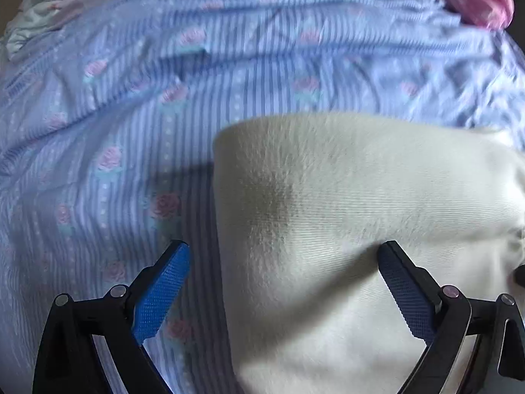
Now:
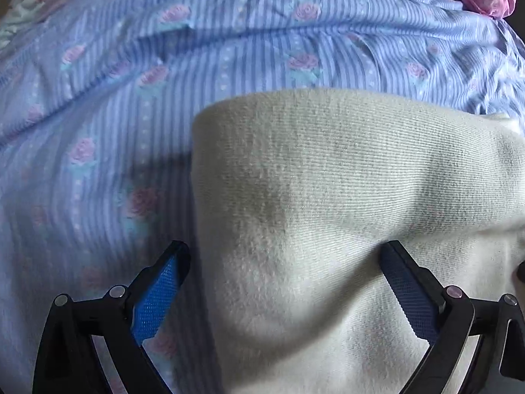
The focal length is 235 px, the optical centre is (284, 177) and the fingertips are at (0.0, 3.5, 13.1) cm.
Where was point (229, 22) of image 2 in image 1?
[241, 47]
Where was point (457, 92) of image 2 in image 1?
[448, 107]
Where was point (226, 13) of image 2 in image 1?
[238, 39]
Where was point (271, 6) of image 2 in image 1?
[278, 32]
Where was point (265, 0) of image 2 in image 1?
[272, 26]
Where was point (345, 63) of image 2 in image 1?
[343, 85]
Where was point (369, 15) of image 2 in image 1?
[366, 38]
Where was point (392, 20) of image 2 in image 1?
[388, 42]
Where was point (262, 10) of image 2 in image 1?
[270, 36]
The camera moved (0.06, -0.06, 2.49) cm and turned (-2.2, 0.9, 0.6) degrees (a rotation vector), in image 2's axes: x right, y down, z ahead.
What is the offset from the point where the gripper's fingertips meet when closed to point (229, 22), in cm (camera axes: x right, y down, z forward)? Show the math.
In image 1: (241, 47)
Lens distortion: too large to triangulate
Estimated depth ≈ 14.4 cm
Right of the camera ≈ -4.0 cm
Down from the camera ≈ -11.5 cm
Offset = (right, down, depth) − fingertips = (-4.0, -11.5, 14.4) − (0.0, 3.5, 13.1) = (-4.0, -15.0, 1.3) cm
Would closing now pinch that exact spot? no
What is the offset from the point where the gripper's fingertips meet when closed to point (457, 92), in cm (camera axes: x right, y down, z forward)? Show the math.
In image 1: (448, 107)
Lens distortion: too large to triangulate
Estimated depth ≈ 17.6 cm
Right of the camera ≈ 17.3 cm
Down from the camera ≈ -8.4 cm
Offset = (right, down, depth) − fingertips = (17.3, -8.4, 17.6) − (0.0, 3.5, 13.1) = (17.3, -11.9, 4.5) cm
Would closing now pinch that exact spot? no
